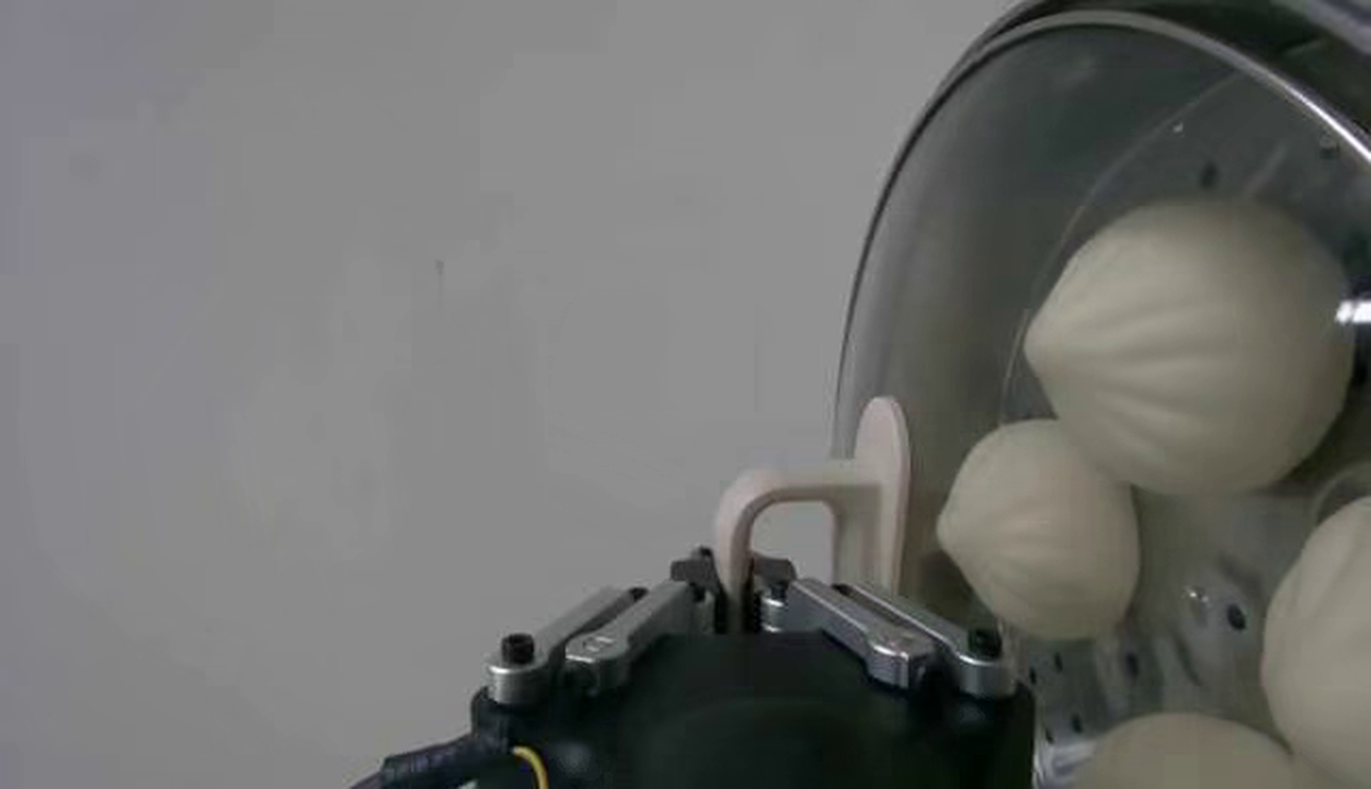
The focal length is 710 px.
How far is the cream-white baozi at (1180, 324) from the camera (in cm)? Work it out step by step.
Actual size ≈ 7.1 cm
Edges: (1095, 238), (1308, 452)
Apparent size = √((1308 − 1095)² + (452 − 238)²) = 302 px
Distance from the camera = focal length × actual size ÷ apparent size = 710 × 7.1 ÷ 302 = 16.7 cm
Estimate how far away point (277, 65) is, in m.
0.473
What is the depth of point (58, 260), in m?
0.498
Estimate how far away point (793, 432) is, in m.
0.500
